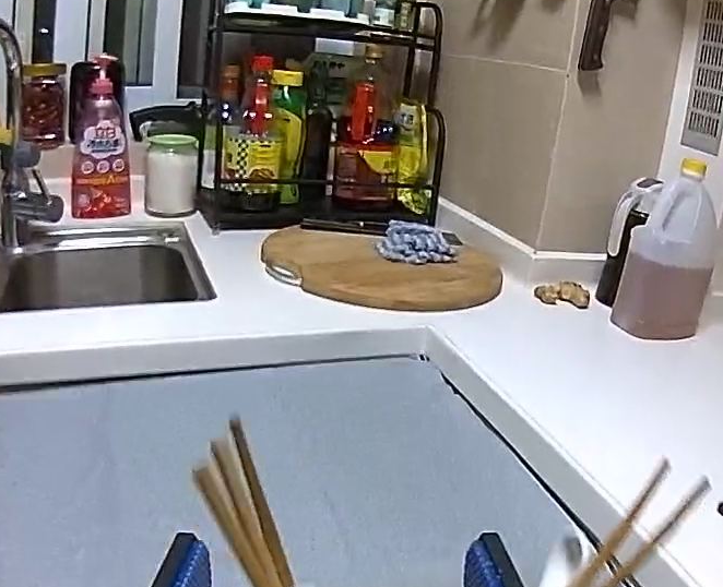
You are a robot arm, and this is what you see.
Quick check: how far is the grey mat located at (164, 499) from point (66, 279), in centimeters?
60cm
how far past the grey mat located at (164, 499) is point (234, 354), depth-wise
Give it in centimeters.
20cm
What's the depth of point (34, 72) in this frame, in centimeters?
105cm
How much larger is the depth of point (162, 168) than that of point (271, 566), in centimeters?
89cm
How much more remote from the camera is point (215, 374) than point (38, 405), in centimeters?
10cm
